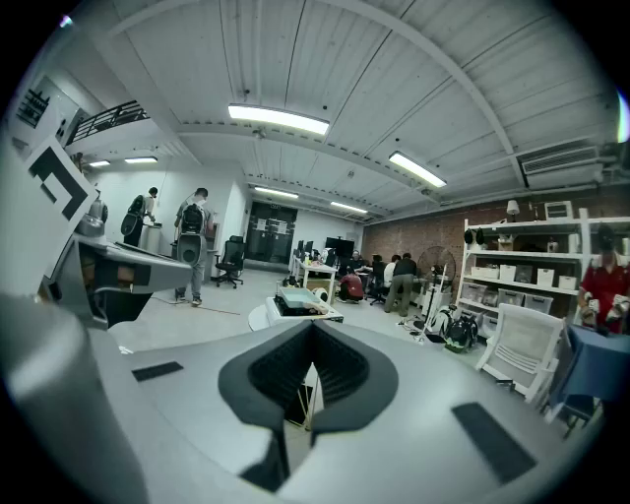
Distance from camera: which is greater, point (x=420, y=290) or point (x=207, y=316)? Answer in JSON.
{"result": "point (x=420, y=290)"}
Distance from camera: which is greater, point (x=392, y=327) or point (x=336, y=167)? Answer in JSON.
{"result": "point (x=336, y=167)"}
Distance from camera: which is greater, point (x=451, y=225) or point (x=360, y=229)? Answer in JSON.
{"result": "point (x=360, y=229)"}
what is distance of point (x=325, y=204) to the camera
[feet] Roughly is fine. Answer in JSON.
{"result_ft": 15}
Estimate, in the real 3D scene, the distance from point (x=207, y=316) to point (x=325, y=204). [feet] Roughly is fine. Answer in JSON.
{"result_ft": 14}
